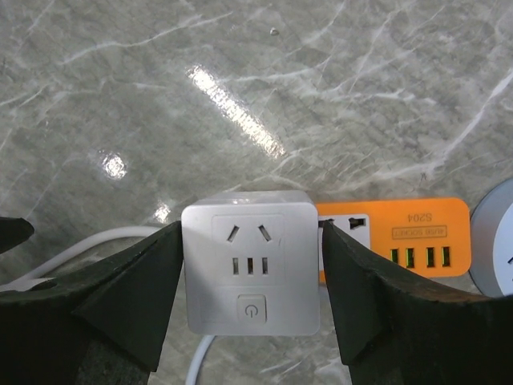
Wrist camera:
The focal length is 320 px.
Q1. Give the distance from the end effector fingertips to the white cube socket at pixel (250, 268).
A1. 20 mm

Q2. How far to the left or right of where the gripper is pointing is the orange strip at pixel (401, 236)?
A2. 90 mm to the right

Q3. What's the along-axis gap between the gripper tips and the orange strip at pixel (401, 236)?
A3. 21 mm

